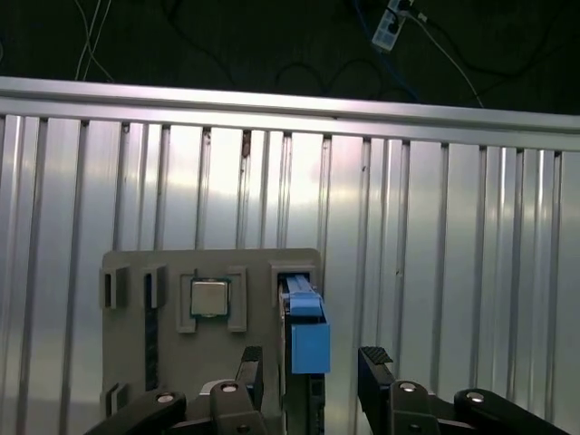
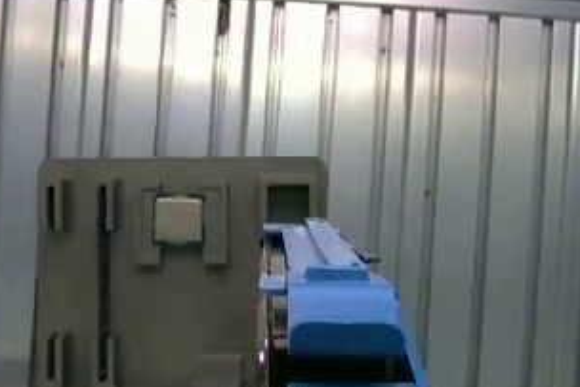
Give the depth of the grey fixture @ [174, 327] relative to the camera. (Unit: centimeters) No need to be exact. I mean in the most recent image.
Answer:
About 54cm
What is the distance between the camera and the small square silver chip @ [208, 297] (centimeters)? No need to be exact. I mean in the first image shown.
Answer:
About 33cm
